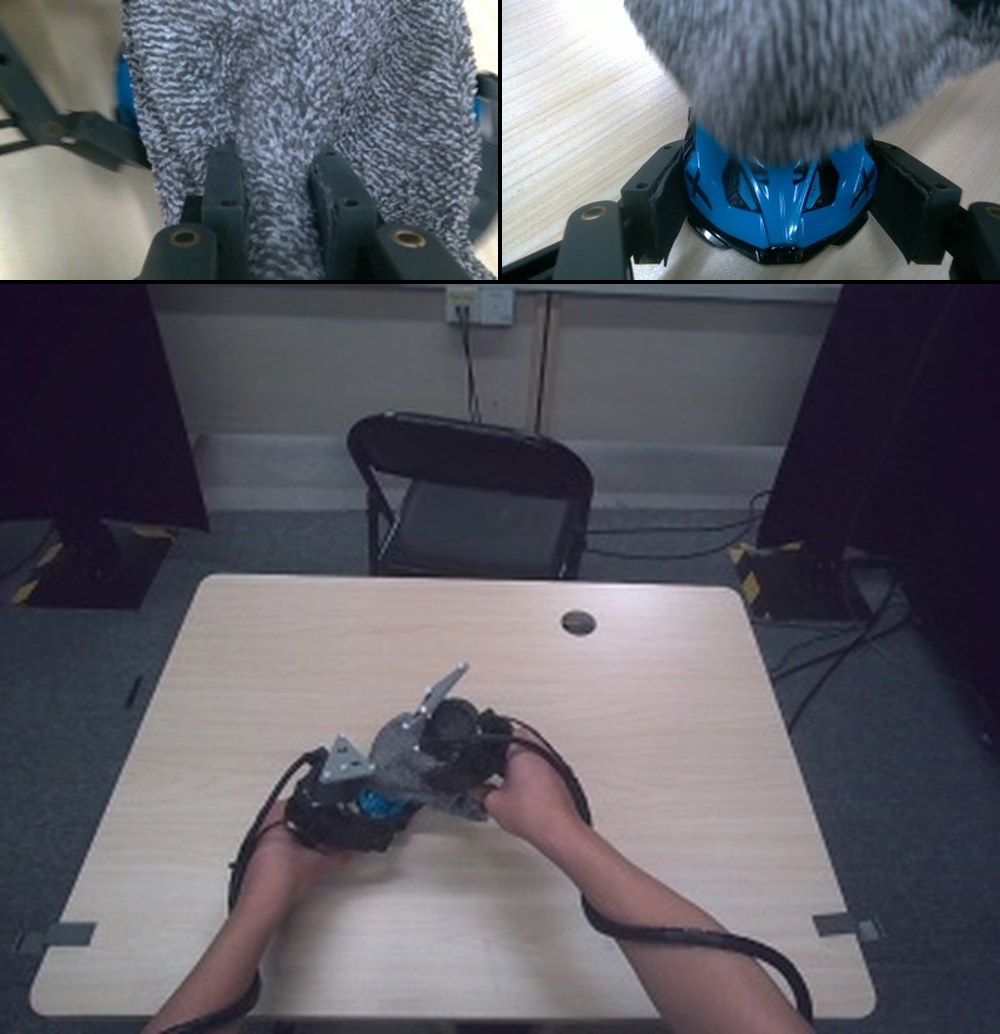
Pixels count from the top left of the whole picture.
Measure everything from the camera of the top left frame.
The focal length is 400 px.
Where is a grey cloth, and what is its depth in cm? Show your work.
Pixel: (299, 77)
Edges: (153, 166), (471, 118)
Span in pixels = sqrt((471 - 153)^2 + (166 - 118)^2) = 322 px
Physical span ≈ 7.9 cm
Distance from the camera = focal length * physical span / span in pixels = 400 * 7.9 / 322 = 9.8 cm
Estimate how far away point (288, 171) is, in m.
0.092
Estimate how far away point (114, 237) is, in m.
0.157
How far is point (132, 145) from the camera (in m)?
0.137
